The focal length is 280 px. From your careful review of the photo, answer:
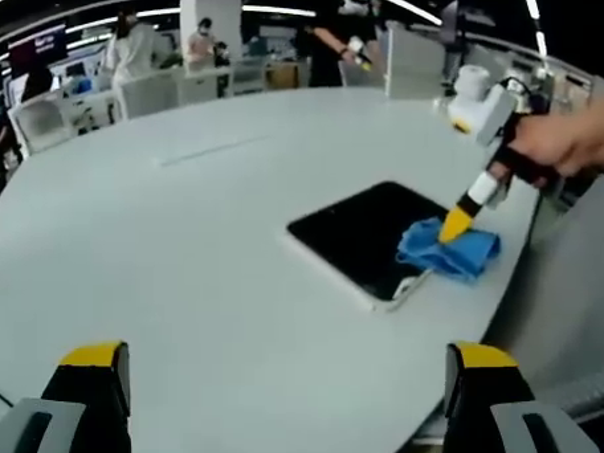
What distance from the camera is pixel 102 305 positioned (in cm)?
23.3

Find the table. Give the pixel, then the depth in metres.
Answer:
[172,269], 0.287 metres

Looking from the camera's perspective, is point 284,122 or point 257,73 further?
point 257,73

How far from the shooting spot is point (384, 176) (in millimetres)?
495

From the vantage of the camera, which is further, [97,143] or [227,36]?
[227,36]

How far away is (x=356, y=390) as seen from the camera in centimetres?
19.0

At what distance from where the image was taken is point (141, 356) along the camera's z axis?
0.196 meters

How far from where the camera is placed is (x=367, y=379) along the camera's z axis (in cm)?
19.7

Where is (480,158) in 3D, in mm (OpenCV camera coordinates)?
(494, -183, 647)

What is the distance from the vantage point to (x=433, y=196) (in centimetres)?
44.5

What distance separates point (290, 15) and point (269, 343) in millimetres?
5884

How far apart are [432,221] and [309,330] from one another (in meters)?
0.201

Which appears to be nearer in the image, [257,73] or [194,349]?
[194,349]

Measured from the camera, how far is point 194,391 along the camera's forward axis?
180 millimetres

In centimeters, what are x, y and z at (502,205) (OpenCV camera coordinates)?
(38.3, -3.7, 43.6)

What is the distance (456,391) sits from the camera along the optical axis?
7.6cm

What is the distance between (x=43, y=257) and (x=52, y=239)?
0.154 ft

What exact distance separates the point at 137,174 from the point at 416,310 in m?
0.540
